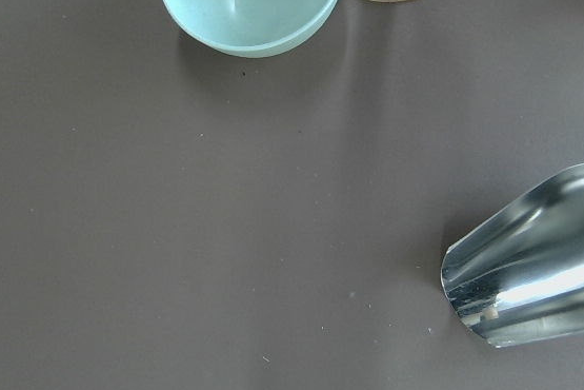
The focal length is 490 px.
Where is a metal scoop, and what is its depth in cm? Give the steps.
Pixel: (556, 267)
Opposite edges: (537, 187), (567, 334)
Apparent span = √((567 - 537)² + (334 - 187)²) = 150 px
Actual span ≈ 9.7 cm
Distance = focal length · actual span / apparent span = 490 · 9.7 / 150 = 31.7 cm
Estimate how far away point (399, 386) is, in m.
0.338
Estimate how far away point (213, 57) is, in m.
0.389
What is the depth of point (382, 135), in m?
0.361
